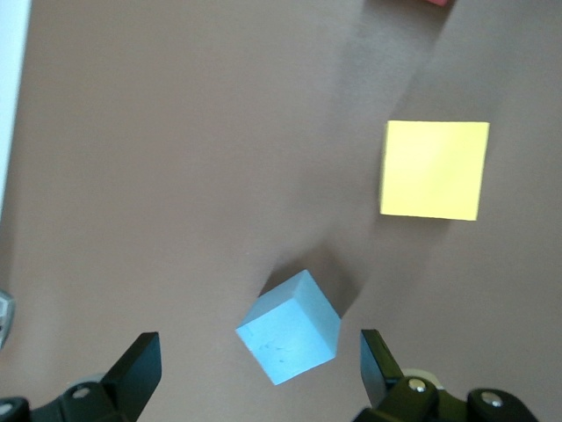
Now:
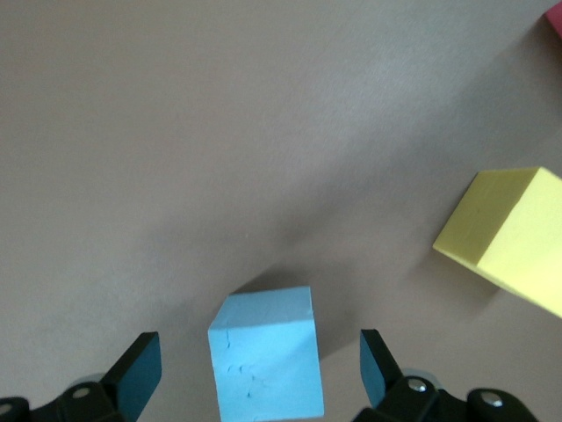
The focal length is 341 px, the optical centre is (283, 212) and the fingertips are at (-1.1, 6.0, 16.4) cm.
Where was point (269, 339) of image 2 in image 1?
[273, 321]
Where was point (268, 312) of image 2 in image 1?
[273, 301]
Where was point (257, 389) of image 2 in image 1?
[284, 355]
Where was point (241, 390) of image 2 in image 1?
[275, 359]
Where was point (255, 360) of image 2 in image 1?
[272, 337]
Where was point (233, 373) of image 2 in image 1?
[263, 350]
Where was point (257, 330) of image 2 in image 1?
[262, 318]
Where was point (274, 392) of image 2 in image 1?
[295, 353]
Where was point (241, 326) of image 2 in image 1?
[253, 319]
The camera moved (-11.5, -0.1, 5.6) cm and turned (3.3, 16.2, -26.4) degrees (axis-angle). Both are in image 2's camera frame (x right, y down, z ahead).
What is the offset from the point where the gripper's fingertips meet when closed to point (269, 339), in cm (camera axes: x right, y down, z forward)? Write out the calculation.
In image 1: (273, 321)
Lens distortion: small
Corrected for the turn = (273, 321) rotated by (-3.3, -16.2, 26.4) degrees = (117, 311)
Parallax in x = 117 - 269 = -152 px
Pixels from centre = 117 - 283 = -166 px
Depth = (focal length * move right - pixels from centre * move ahead) / parallax = (341 * (-11.5) - (-166) * 5.6) / (-152) = (-3921.5 - (-929.6)) / (-152) = -2991.9 / (-152) = 19.7 cm
Right of the camera = (x - centre x) * depth / focal length = (269 - 283) * 19.7 / 341 = -0.8 cm
Down from the camera = (y - centre y) * depth / focal length = (339 - 212) * 19.7 / 341 = 7.3 cm
From the fingertips = (right, down, depth) - fingertips = (-0.8, 7.3, 19.7) - (-1.1, 6.0, 16.4) = (0.3, 1.3, 3.3) cm
If I closed now, would that point be between the fingertips? no
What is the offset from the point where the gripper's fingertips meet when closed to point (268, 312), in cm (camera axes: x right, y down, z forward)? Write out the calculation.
In image 1: (273, 301)
Lens distortion: small
Corrected for the turn = (273, 301) rotated by (-3.3, -16.2, 26.4) degrees = (128, 290)
Parallax in x = 128 - 268 = -140 px
Pixels from centre = 128 - 283 = -155 px
Depth = (focal length * move right - pixels from centre * move ahead) / parallax = (341 * (-11.5) - (-155) * 5.6) / (-140) = (-3921.5 - (-868)) / (-140) = -3053.5 / (-140) = 21.8 cm
Right of the camera = (x - centre x) * depth / focal length = (268 - 283) * 21.8 / 341 = -1.0 cm
Down from the camera = (y - centre y) * depth / focal length = (312 - 212) * 21.8 / 341 = 6.4 cm
From the fingertips = (right, down, depth) - fingertips = (-1.0, 6.4, 21.8) - (-1.1, 6.0, 16.4) = (0.1, 0.4, 5.4) cm
If I closed now, would that point be between the fingertips? no
